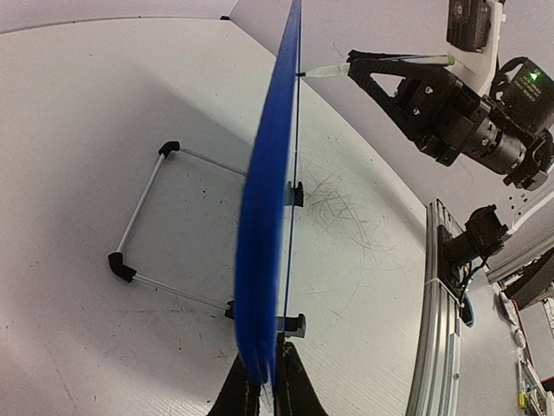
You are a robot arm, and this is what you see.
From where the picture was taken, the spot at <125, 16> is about 44 centimetres away.
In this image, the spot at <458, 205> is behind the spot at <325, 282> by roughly 35 centimetres.
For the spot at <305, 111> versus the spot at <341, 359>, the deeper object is the spot at <305, 111>.
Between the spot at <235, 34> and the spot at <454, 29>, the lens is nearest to the spot at <454, 29>.
